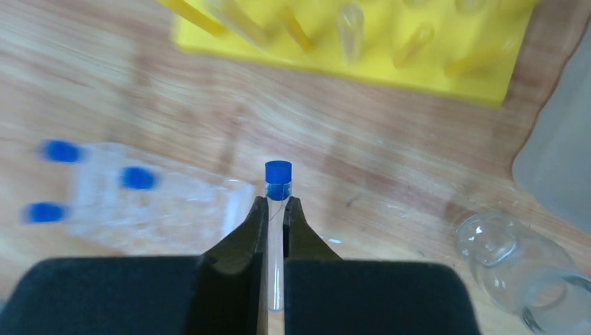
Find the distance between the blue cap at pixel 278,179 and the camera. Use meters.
0.135 m
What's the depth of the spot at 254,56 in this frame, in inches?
8.4 in
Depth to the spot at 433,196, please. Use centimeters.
21.4 cm
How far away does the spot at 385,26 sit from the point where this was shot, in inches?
7.6 in
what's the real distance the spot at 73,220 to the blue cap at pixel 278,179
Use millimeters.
251 mm
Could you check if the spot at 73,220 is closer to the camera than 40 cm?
Yep
